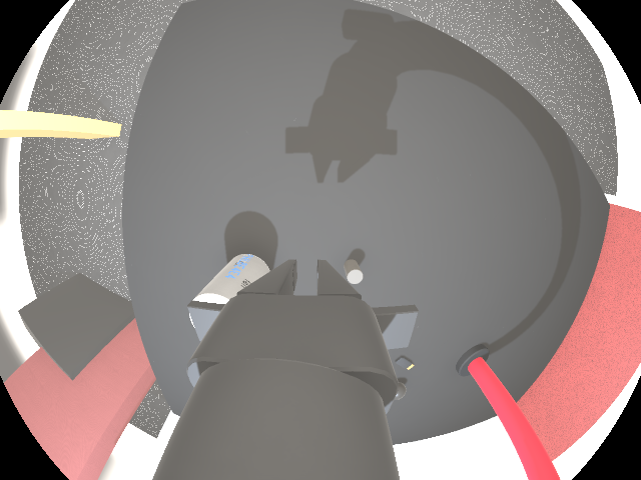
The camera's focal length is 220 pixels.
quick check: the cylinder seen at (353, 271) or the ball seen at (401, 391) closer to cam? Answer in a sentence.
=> The cylinder is nearer the lens.
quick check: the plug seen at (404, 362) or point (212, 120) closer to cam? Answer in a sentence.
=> Point (212, 120) is nearer the lens.
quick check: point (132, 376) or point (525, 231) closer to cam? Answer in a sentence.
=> Point (525, 231) is nearer the lens.
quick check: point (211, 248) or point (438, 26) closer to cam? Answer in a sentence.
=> Point (211, 248) is nearer the lens.
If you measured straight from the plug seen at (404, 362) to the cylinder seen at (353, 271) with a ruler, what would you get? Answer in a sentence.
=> It's about 0.245 m.
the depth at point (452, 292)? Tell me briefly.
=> Approximately 0.316 m.
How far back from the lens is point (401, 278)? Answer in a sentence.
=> I'd estimate 0.304 m.
